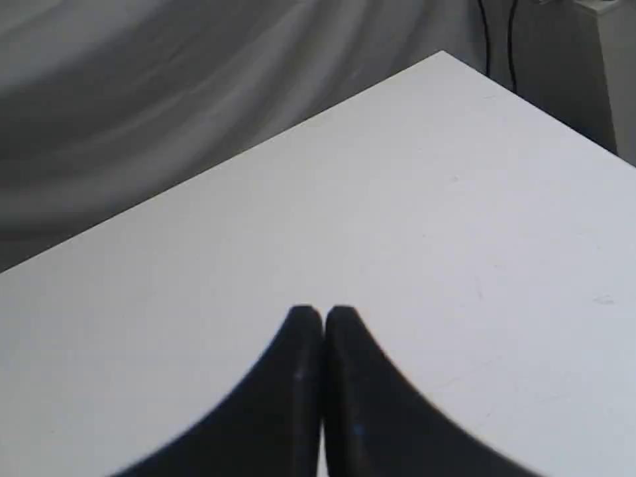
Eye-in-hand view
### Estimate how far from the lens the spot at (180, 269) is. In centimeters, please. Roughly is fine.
Approximately 51 cm

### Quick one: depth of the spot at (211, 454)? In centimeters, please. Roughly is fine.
Approximately 7 cm

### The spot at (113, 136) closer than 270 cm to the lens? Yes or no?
Yes

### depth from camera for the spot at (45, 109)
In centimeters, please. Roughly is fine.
Approximately 110 cm

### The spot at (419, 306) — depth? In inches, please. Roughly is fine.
Approximately 15 in

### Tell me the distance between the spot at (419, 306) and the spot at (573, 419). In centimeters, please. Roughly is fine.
Approximately 11 cm

